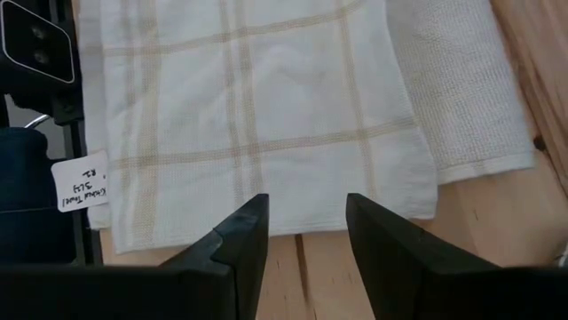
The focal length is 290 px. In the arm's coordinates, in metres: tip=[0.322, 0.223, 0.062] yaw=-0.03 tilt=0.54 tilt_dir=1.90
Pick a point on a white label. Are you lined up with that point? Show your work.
White label: at (80, 181)
Where the gripper would land: (324, 204)
Offset right in the picture ≈ -0.172 m
Offset up in the picture ≈ 0.015 m
Picture right, in the arm's axes = (cos(yaw), sin(yaw)) = (cos(-0.03), sin(-0.03)) = (1.000, -0.030)
Picture up, in the arm's axes = (-sin(yaw), cos(yaw)) = (0.030, 1.000)
Move = offset right × picture right + offset up × picture up = -0.172 × (1.000, -0.030) + 0.015 × (0.030, 1.000) = (-0.172, 0.020) m
New position = tip + move = (0.322, 0.223) + (-0.172, 0.020) = (0.150, 0.243) m
Distance to move = √((-0.172)² + 0.020²) = 0.173 m
Lined up (within 0.02 m)? 0.173 ≥ 0.02, so no
